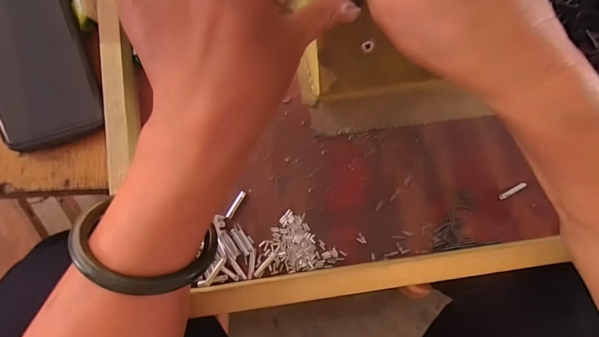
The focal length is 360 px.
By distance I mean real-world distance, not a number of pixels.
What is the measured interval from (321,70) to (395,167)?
0.095 metres

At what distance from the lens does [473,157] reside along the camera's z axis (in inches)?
11.04

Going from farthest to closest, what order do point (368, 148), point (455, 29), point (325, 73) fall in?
point (368, 148)
point (325, 73)
point (455, 29)

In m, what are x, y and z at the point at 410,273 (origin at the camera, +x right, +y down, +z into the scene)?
(0.074, 0.071, 0.240)

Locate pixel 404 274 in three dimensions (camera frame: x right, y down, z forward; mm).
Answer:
(70, 71, 240)

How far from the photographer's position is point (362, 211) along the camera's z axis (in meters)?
0.274

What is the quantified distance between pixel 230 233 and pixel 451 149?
182 millimetres

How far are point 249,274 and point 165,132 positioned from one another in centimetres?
13.6

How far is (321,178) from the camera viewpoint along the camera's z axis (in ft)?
0.912

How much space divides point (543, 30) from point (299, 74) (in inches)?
6.82

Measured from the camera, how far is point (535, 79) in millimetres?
150

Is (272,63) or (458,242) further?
(458,242)

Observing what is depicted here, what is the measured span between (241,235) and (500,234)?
0.654 ft

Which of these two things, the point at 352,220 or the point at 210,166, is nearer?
the point at 210,166

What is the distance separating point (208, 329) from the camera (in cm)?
38.8

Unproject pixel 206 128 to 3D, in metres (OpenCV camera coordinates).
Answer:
(-0.042, -0.018, 0.162)

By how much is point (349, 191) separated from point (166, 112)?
0.507 feet

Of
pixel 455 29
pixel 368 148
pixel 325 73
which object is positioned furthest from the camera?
pixel 368 148

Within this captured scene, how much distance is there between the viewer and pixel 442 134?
0.932 feet

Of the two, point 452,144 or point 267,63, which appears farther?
point 452,144

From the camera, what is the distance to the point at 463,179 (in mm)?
278

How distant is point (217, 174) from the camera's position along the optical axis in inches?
6.60

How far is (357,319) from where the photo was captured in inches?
29.24
